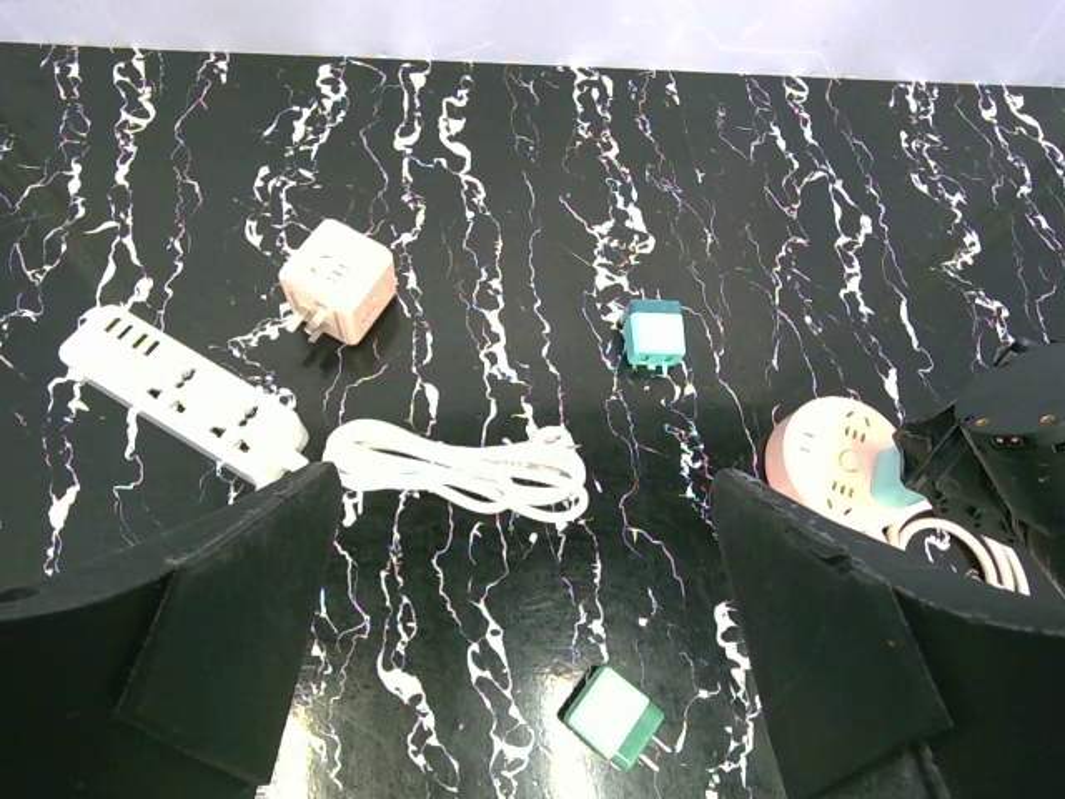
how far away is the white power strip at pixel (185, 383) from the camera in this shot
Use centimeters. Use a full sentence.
The white power strip at pixel (185, 383) appears at a camera distance of 41.2 centimeters.
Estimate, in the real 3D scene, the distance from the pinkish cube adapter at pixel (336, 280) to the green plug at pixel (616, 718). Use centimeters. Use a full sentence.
The distance from the pinkish cube adapter at pixel (336, 280) to the green plug at pixel (616, 718) is 32.4 centimeters.
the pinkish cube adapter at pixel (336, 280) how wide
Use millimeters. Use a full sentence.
To grasp the pinkish cube adapter at pixel (336, 280), the gripper must open about 70 millimeters.
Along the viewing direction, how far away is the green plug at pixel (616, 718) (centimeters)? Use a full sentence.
The green plug at pixel (616, 718) has a depth from the camera of 37.6 centimeters.
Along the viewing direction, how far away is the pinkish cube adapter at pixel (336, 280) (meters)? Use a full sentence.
Relative to the camera, the pinkish cube adapter at pixel (336, 280) sits at a depth of 0.428 meters.
